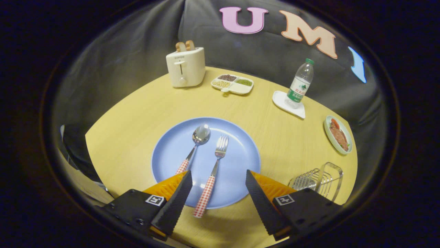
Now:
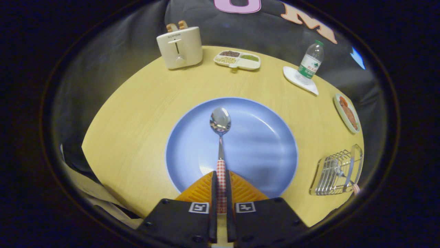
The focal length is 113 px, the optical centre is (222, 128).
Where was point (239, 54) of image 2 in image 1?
[235, 78]
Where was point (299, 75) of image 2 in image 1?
[288, 100]
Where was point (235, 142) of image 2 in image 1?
[208, 154]
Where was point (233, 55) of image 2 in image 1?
[229, 79]
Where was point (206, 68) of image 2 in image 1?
[203, 90]
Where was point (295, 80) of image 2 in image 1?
[283, 105]
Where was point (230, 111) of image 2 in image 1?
[212, 128]
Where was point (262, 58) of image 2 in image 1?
[256, 82]
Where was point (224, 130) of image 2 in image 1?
[199, 141]
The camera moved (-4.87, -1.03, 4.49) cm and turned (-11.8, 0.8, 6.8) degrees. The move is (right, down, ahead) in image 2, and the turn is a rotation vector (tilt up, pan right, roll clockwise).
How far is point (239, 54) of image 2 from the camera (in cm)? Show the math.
Same point in image 1: (235, 78)
Lens distortion: too large to triangulate
Depth by eye ≈ 34.4 cm
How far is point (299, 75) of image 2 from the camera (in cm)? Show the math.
Same point in image 1: (288, 100)
Lens distortion: too large to triangulate
Depth by eye ≈ 28.4 cm
